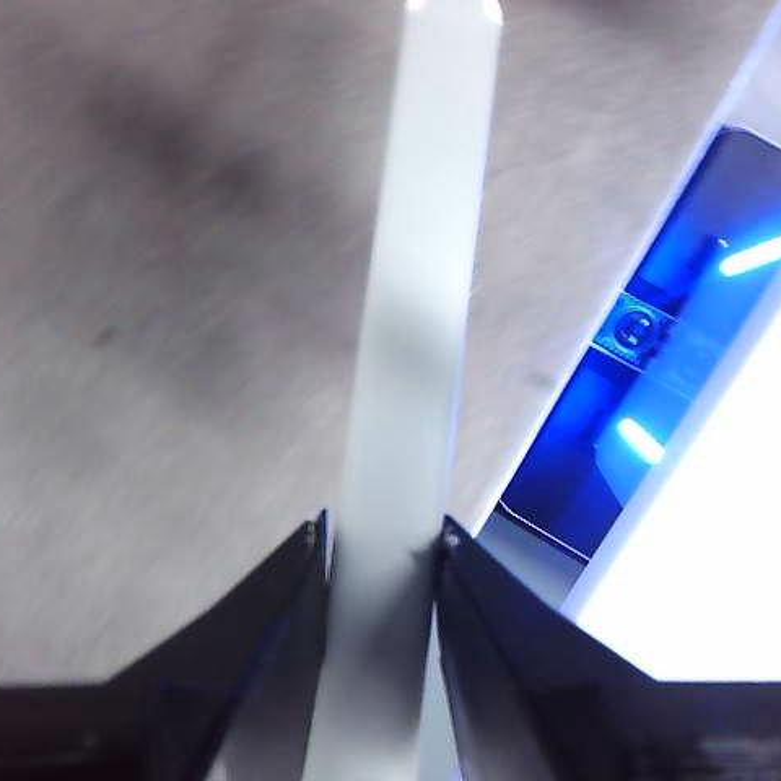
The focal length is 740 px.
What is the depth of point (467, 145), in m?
0.123
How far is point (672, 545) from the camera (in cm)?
26.7
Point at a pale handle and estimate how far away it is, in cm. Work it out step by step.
Location: (417, 326)
Endpoints: (353, 385), (459, 397)
Size in the image = √((459 - 353)² + (397 - 385)²) = 107 px
Physical size ≈ 1.7 cm
Depth = focal length × physical size / size in the image = 740 × 1.7 / 107 = 11.8 cm
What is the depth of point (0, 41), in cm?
26.0
